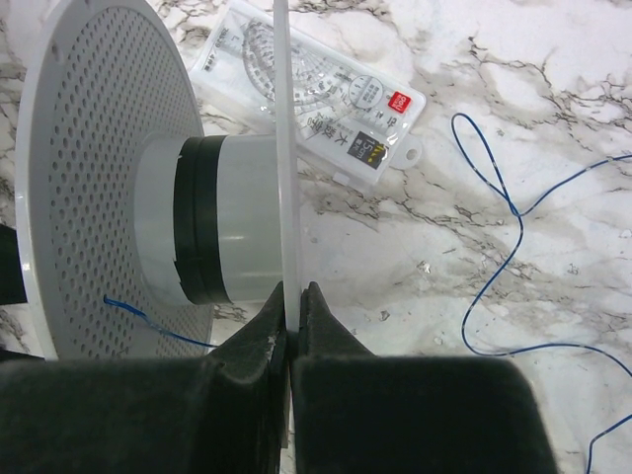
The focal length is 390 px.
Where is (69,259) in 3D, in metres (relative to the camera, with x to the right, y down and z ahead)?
(-0.073, 0.006, 0.113)

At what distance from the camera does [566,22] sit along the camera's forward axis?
0.264 meters

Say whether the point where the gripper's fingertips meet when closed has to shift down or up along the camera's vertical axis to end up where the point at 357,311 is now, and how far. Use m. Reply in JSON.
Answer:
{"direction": "down", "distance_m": 0.033}

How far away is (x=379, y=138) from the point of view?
11.05 inches

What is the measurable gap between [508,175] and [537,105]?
5.3cm

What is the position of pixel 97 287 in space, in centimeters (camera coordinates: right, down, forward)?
(-7.3, 1.6, 12.6)

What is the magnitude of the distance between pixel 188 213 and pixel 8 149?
0.296 meters

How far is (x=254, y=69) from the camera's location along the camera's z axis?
11.79 inches

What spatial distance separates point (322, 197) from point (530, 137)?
0.499 feet

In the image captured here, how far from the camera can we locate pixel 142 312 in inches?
6.08

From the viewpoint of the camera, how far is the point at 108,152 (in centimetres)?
13.5

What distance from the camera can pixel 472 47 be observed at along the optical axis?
274 millimetres

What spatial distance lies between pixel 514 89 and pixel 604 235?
0.117 m

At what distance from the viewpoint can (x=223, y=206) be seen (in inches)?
6.14

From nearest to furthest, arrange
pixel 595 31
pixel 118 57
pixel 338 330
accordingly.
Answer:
pixel 338 330 < pixel 118 57 < pixel 595 31

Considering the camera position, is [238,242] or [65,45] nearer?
[65,45]

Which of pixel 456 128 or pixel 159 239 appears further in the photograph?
pixel 456 128

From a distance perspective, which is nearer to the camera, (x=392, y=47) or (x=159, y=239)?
(x=159, y=239)

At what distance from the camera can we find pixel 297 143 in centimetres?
29.3

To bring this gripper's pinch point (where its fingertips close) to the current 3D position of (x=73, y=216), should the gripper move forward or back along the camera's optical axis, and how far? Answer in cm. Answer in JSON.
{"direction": "back", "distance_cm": 3.4}

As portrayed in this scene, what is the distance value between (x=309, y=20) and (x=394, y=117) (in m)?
0.102

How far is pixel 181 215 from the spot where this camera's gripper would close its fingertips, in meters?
0.058

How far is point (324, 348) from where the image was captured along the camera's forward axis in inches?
3.25

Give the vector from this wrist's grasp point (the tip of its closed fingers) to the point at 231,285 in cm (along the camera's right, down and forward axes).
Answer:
(-3.2, 0.0, 1.8)

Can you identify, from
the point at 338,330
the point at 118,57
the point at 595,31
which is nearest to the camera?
the point at 338,330

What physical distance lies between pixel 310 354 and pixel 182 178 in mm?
109

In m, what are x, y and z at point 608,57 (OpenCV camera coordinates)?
(0.196, -0.123, 0.259)
